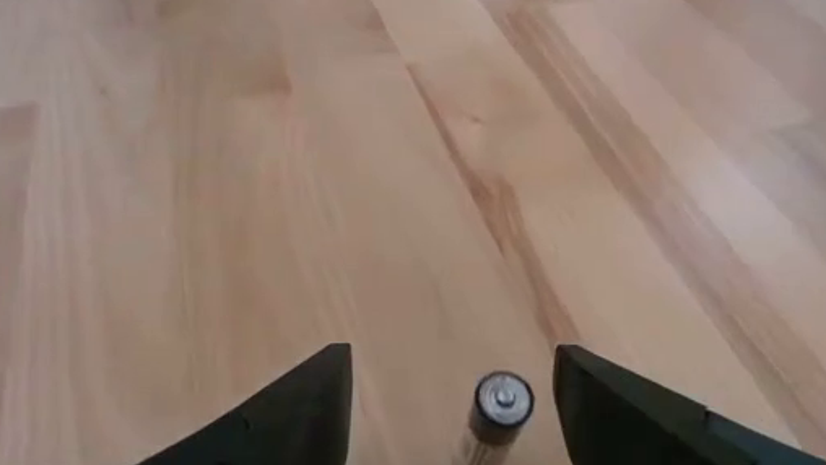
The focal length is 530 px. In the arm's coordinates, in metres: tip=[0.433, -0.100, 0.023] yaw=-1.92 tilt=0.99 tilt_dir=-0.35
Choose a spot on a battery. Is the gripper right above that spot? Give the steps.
Battery: pixel (503, 397)
Going straight down, the gripper lands at: (456, 417)
Gap right in the picture ≈ 0.005 m
Gap up in the picture ≈ -0.013 m (measured parallel to the ground, though from here the point appears above the landing spot)
Picture right, in the arm's axes = (cos(yaw), sin(yaw)) = (cos(-1.92), sin(-1.92)) = (-0.342, -0.940)
Picture up, in the arm's axes = (-sin(yaw), cos(yaw)) = (0.940, -0.342)
Move = gap right × picture right + gap up × picture up = 0.005 × (-0.342, -0.940) + (-0.013) × (0.940, -0.342) = (-0.014, 0.000) m
New position = tip + move = (0.433, -0.100) + (-0.014, 0.000) = (0.419, -0.100) m
Distance to move = √((-0.014)² + 0.000²) = 0.014 m
Lined up (within 0.02 m)? 0.014 < 0.02, so yes
